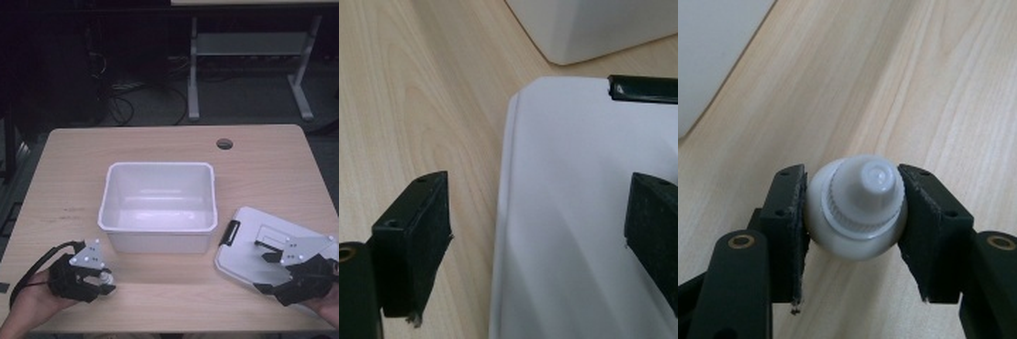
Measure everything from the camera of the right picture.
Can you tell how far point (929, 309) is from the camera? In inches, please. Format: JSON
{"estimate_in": 5.3}
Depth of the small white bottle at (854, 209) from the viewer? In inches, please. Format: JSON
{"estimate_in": 3.2}
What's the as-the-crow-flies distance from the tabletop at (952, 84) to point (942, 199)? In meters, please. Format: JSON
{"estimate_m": 0.098}
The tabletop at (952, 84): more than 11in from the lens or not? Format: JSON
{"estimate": false}
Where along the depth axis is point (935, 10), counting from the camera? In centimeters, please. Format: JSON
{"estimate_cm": 17.3}
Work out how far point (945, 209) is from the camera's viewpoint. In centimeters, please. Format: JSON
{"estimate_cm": 7.9}
